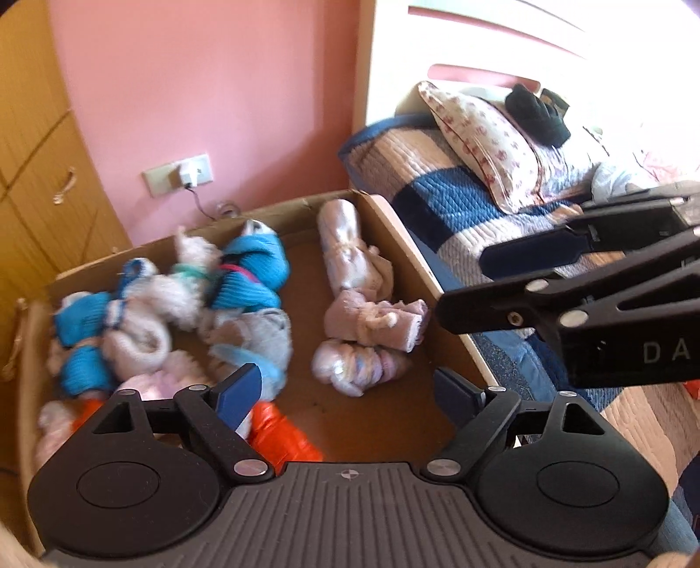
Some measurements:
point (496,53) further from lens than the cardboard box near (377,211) Yes.
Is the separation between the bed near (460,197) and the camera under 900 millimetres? Yes.
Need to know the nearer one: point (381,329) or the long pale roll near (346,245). Point (381,329).
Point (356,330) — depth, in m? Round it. I'd say 0.20 metres.
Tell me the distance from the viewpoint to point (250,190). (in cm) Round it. Roughly 81 centimetres.
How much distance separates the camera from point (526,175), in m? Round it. Close to 0.56 metres.
